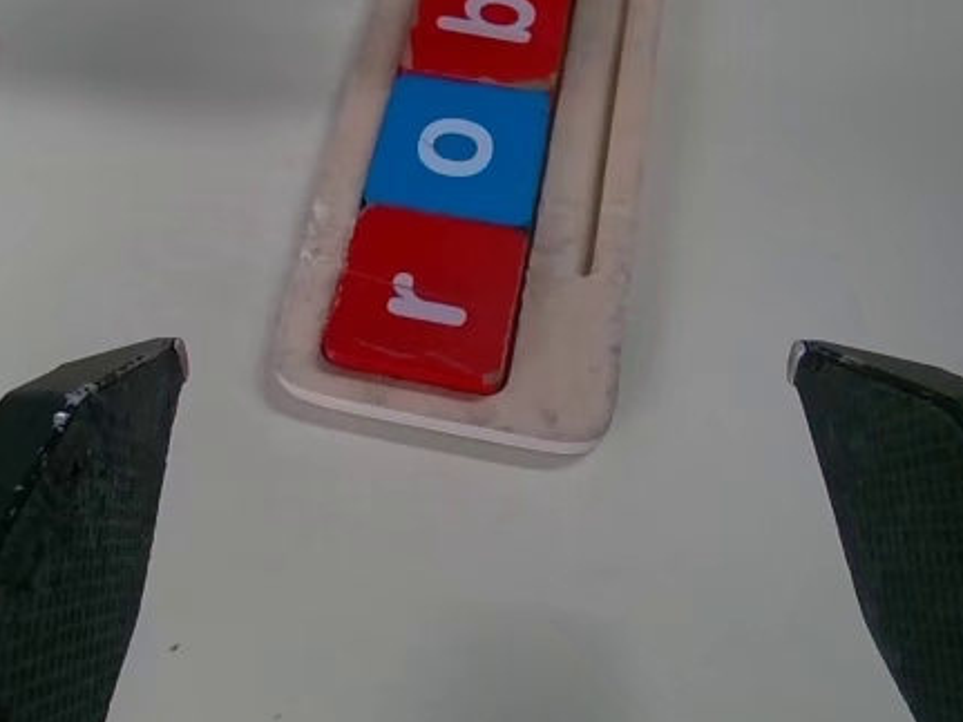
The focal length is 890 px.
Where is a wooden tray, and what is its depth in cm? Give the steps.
Position in the image: (620, 244)
Edges: (347, 86), (643, 144)
Span in the image = sqrt((643 - 347)^2 + (144 - 86)^2) = 302 px
True span ≈ 5.9 cm
Distance = focal length * true span / span in the image = 890 * 5.9 / 302 = 17.4 cm
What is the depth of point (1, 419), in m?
0.074
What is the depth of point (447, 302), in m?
0.150
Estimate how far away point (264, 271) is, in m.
0.161
